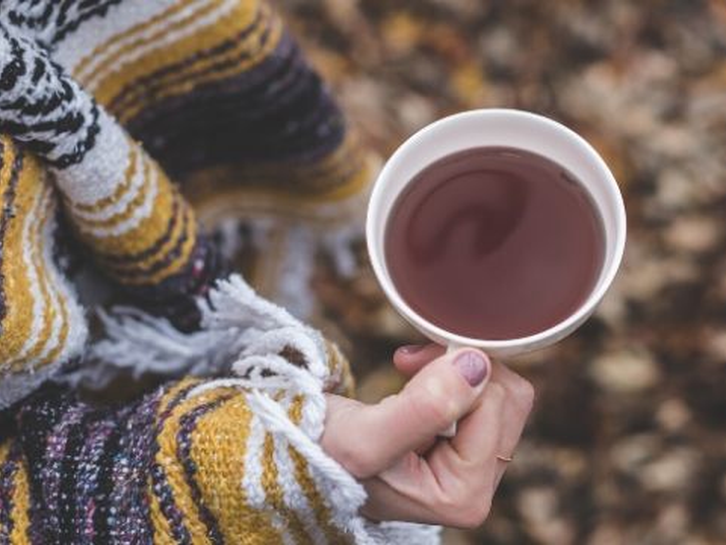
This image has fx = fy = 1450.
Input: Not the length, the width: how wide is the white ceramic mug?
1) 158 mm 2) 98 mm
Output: 2)
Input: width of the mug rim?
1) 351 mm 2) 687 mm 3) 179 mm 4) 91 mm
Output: 4)
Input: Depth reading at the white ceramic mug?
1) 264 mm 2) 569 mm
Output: 2)
